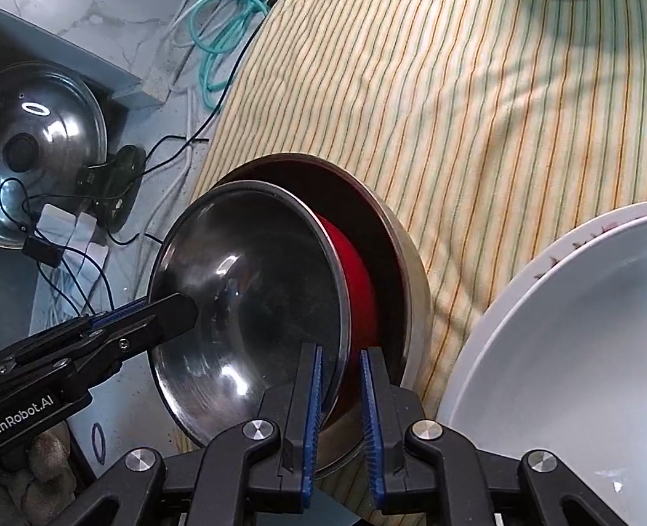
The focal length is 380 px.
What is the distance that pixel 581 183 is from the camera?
0.498 feet

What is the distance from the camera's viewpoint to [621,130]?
141 millimetres

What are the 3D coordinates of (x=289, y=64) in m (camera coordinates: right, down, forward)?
(-0.030, -0.166, 0.289)

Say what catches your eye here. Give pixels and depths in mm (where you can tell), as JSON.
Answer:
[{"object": "white deep dish", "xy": [640, 363], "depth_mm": 119}, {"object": "larger steel bowl", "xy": [394, 252]}, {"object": "pot lid", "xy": [26, 148], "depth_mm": 442}]

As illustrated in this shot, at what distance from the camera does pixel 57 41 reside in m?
0.357

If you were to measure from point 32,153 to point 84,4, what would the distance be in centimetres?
23.8

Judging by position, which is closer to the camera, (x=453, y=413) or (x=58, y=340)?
(x=453, y=413)

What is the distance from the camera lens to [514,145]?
0.175m

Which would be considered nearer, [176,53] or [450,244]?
[450,244]

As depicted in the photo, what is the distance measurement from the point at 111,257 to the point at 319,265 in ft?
1.402

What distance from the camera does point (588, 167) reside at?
5.93 inches

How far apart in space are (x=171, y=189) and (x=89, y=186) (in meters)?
0.229

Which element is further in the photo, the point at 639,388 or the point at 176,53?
the point at 176,53

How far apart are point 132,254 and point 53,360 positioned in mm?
348

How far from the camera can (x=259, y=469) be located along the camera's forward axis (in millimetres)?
69

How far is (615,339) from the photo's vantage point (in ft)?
0.412

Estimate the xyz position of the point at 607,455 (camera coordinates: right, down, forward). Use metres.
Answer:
(0.124, 0.085, 0.118)

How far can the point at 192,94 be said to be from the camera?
44.3 centimetres
